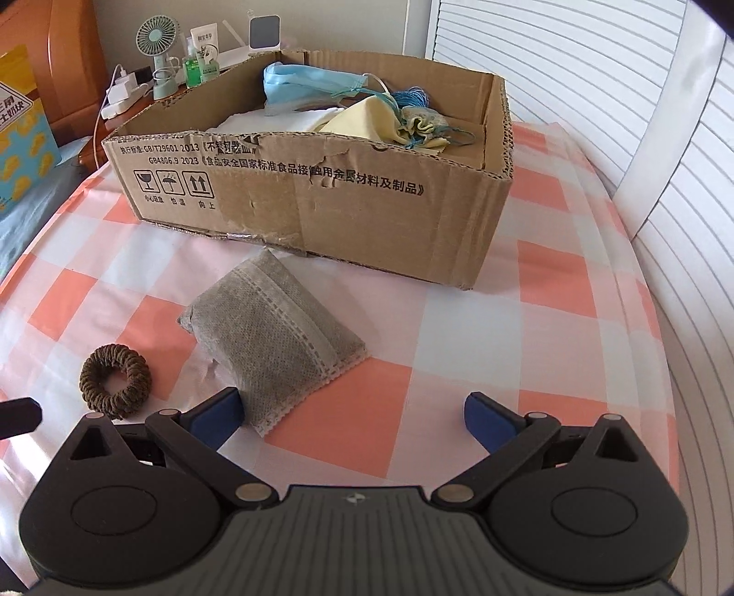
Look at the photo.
Find the depth of point (325, 151). Give it in centimeters. Reply in plain English.

The depth of point (325, 151) is 13.7 cm.

From the camera's viewpoint, is point (229, 107) closer in than point (375, 264)?

Nope.

Find out if point (207, 427) is farther than 23 cm from the camera

Nope.

Which object has the greater depth, point (164, 218) or point (236, 139)? Reply in plain English.

Comparing how far point (164, 218) and point (236, 139) are from the camera, the farther is point (164, 218).

How far does point (319, 164) lie from the point of view of this shot? Give it in centimeters. Reply in plain English.

The depth of point (319, 164) is 14.5 cm.

